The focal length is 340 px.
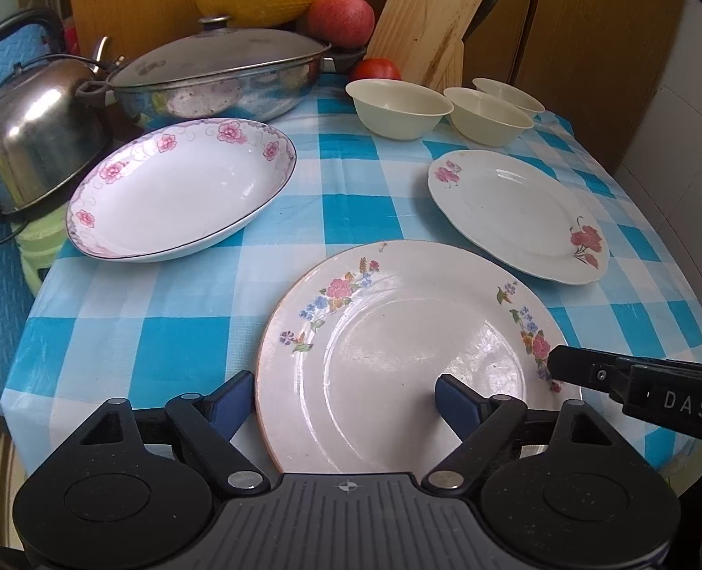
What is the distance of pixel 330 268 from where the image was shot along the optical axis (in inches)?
7.03

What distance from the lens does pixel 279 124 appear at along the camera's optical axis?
340 millimetres

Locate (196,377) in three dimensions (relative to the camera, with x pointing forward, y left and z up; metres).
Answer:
(0.157, 0.079, -0.047)

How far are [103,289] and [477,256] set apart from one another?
0.241 meters

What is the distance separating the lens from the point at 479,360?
16.6 cm

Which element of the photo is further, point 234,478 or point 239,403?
point 239,403

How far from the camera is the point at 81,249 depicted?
0.159m

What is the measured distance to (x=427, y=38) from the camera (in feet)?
1.168

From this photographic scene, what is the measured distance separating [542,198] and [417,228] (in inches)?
5.83

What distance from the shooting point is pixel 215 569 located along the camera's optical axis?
34 millimetres

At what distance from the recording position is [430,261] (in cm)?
19.0

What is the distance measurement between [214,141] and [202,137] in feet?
0.044

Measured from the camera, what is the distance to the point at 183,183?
9.85 inches

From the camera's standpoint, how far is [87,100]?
264 mm

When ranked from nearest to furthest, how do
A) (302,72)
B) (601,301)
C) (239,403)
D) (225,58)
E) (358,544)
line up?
(358,544) → (239,403) → (601,301) → (225,58) → (302,72)

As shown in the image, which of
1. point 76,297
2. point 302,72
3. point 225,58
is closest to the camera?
point 76,297

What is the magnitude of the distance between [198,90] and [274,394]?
10.53 inches

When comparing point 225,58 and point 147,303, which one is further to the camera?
point 225,58

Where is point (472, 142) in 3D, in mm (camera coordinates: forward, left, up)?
(361, -143, 169)

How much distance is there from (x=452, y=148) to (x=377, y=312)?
0.831ft

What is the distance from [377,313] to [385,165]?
0.176 metres

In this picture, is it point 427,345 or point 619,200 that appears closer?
point 427,345

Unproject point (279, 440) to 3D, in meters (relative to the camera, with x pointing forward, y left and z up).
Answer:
(0.125, 0.029, -0.062)
